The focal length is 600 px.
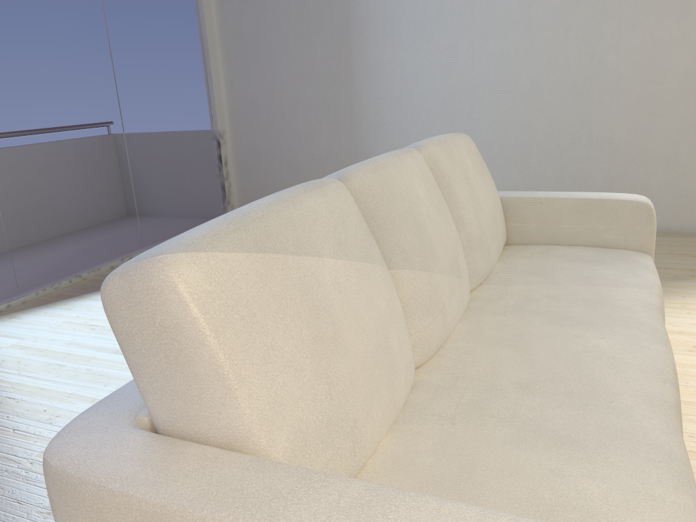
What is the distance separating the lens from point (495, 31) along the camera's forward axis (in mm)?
3994

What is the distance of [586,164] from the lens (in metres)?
4.00

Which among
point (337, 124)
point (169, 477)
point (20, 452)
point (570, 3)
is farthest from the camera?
point (337, 124)

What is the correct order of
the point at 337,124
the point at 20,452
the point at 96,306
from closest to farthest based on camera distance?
1. the point at 20,452
2. the point at 96,306
3. the point at 337,124

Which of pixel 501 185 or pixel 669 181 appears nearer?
pixel 669 181

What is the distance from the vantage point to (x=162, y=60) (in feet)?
14.2

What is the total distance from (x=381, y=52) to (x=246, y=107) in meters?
1.23

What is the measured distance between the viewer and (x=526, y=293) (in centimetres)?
191

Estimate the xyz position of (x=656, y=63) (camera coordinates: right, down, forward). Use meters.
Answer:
(1.89, -1.21, 3.68)

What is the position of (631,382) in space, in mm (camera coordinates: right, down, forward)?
(625, 268, 1331)

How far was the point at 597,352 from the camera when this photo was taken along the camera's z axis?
146 cm

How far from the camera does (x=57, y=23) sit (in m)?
3.50

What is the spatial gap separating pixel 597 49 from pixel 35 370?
11.8ft

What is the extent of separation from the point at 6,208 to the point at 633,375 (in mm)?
3192

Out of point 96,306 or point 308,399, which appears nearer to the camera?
point 308,399

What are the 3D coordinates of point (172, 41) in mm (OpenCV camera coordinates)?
(-1280, -1603, 4409)

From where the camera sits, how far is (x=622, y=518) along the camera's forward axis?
921 mm

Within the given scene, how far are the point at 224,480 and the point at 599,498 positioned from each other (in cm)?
60

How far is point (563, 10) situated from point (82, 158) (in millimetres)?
3143

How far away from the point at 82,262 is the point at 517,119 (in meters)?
2.99

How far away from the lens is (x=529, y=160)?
13.6ft

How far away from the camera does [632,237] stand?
2323 mm

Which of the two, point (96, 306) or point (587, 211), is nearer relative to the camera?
point (587, 211)
